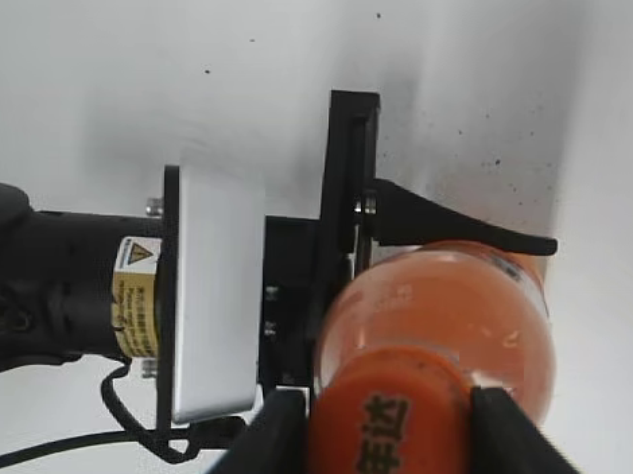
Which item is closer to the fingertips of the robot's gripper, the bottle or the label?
bottle
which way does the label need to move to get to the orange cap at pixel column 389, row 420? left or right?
right
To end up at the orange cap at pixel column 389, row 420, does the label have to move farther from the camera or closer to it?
closer
